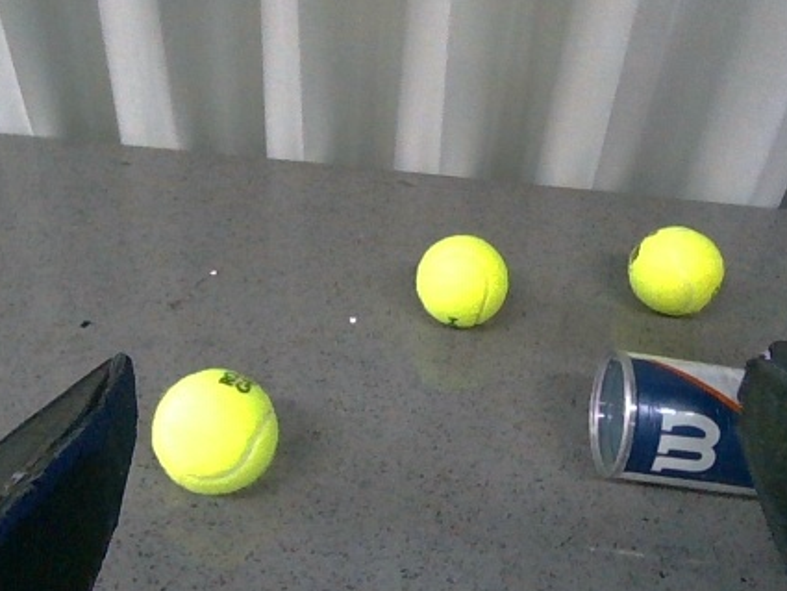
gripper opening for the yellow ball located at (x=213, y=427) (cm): 6
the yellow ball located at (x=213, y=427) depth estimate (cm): 37
